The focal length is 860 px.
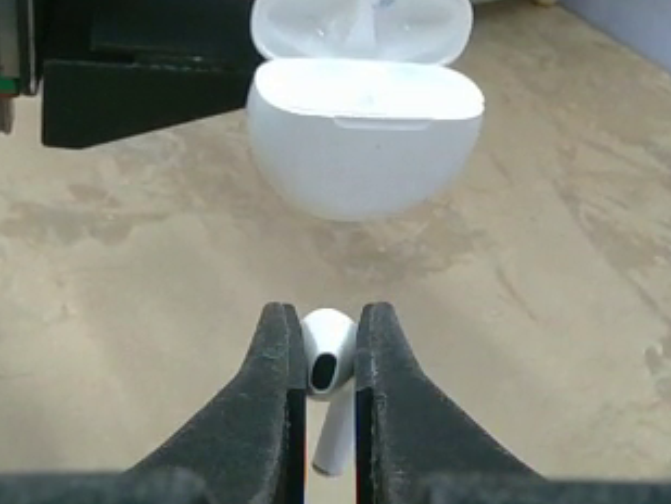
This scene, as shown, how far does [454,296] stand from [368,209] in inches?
8.03

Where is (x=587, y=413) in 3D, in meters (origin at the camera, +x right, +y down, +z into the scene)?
(0.099, 0.063, 0.336)

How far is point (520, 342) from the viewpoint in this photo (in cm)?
36.0

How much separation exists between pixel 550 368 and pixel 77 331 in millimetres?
192

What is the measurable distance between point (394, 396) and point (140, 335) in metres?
0.258

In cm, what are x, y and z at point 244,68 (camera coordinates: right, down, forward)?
(-1.9, -3.9, 18.1)

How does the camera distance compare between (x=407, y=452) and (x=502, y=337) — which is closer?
(x=407, y=452)

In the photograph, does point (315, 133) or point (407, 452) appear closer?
point (407, 452)

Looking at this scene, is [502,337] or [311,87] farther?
[502,337]

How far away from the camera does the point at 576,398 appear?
1.118ft

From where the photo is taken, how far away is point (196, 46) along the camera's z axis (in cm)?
17.9

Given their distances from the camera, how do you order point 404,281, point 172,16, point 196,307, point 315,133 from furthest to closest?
1. point 404,281
2. point 196,307
3. point 172,16
4. point 315,133

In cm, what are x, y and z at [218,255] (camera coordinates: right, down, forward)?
(-5.2, 0.1, 38.2)

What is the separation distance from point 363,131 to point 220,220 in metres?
0.242

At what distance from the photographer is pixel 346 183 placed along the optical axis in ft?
0.569

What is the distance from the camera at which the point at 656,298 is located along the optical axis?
0.389 meters

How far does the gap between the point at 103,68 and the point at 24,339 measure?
19.0 cm

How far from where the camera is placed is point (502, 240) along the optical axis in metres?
0.409

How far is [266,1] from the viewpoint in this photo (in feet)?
0.550

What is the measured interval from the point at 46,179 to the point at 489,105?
0.250 meters

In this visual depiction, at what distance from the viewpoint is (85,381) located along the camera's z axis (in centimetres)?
32.4

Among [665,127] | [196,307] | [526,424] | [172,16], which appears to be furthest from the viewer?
[665,127]

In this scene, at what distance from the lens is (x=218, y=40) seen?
0.182 m
